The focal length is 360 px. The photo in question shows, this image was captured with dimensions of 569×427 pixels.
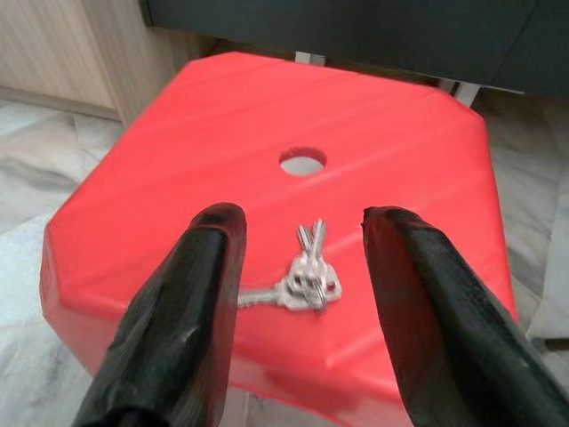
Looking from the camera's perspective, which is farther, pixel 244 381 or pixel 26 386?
pixel 26 386

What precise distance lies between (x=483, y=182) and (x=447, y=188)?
0.091 feet

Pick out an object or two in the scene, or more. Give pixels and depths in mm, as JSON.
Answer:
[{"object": "keys", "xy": [307, 277], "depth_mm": 185}, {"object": "red stool", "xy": [177, 205], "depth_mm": 218}]

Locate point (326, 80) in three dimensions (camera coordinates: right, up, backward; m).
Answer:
(0.038, 0.114, -0.313)

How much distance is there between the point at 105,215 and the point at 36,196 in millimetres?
724

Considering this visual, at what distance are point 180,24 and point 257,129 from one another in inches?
27.31

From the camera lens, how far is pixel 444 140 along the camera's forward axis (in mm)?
269

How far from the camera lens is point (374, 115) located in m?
0.284

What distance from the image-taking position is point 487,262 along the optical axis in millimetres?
203

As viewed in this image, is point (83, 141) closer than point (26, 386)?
No

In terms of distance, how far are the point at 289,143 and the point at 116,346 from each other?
0.213 meters

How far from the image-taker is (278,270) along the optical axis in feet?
0.627

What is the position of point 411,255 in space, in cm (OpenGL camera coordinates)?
(2.5, -0.9, -6.9)

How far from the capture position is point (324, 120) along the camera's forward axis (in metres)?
0.277

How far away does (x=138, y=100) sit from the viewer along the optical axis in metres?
0.888

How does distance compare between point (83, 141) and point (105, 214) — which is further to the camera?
point (83, 141)

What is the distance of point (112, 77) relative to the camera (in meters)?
0.780

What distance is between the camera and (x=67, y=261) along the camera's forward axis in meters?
0.195
